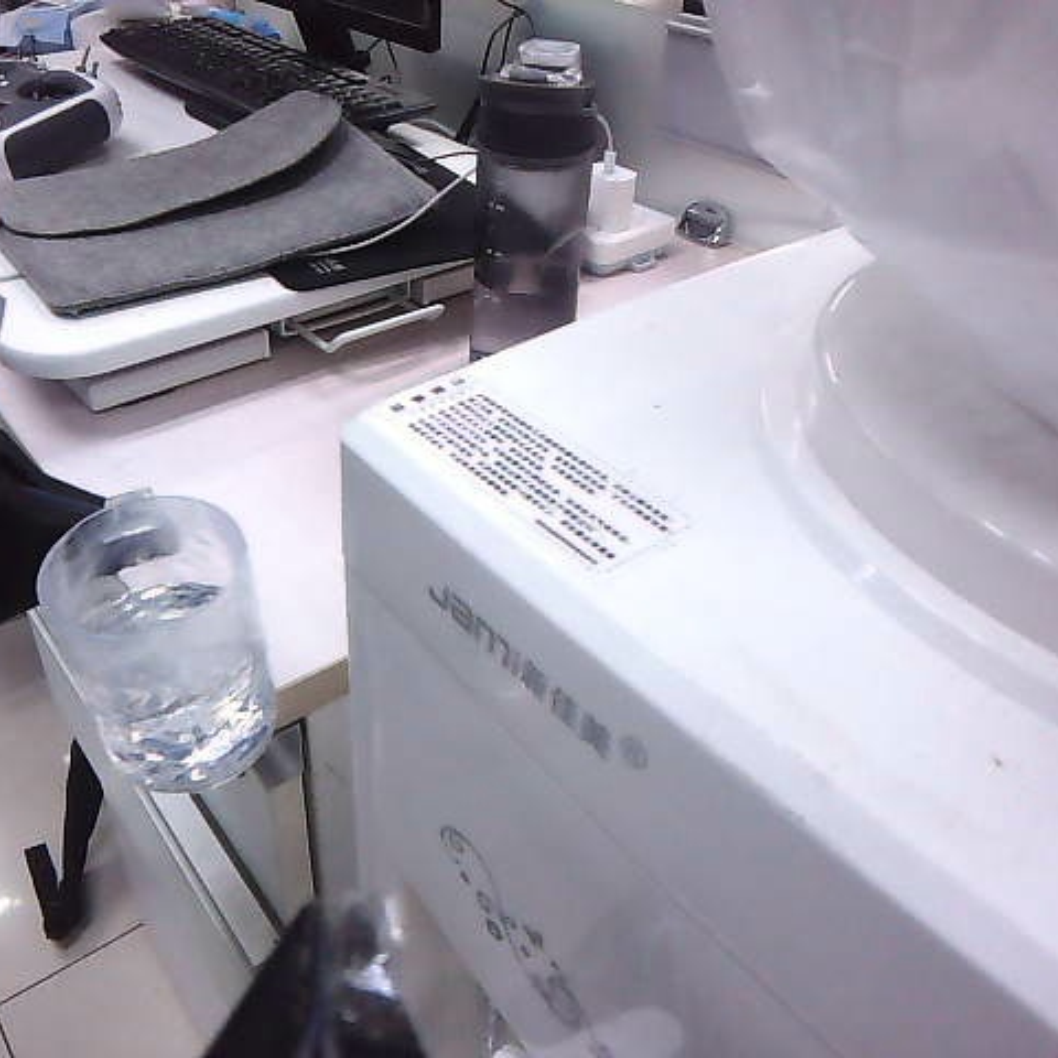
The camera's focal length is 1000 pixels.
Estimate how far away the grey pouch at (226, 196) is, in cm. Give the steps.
Real span ≈ 27.9 cm
Opposite edges: (11, 260), (383, 150)
Apparent span = √((383 - 11)² + (260 - 150)²) = 388 px
Depth = focal length × real span / apparent span = 1000 × 27.9 / 388 = 71.9 cm
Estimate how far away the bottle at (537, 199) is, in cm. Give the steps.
Real span ≈ 6.3 cm
Opposite edges: (482, 198), (588, 201)
Apparent span = √((588 - 482)² + (201 - 198)²) = 106 px
Depth = focal length × real span / apparent span = 1000 × 6.3 / 106 = 59.4 cm
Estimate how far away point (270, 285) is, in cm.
65.8
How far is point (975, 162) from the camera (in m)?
0.140
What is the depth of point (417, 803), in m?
0.285
